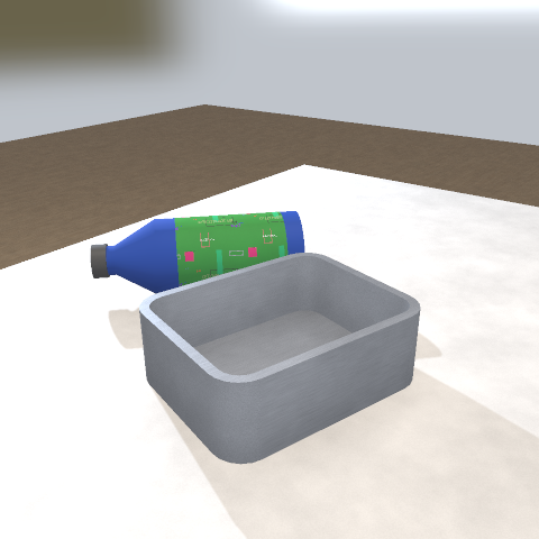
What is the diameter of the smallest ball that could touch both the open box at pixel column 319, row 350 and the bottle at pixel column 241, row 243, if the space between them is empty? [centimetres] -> 3 cm
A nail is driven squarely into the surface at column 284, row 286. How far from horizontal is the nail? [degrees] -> 0 degrees
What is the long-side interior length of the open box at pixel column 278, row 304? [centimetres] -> 15 cm
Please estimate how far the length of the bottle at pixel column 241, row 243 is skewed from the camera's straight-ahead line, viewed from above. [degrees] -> 81 degrees
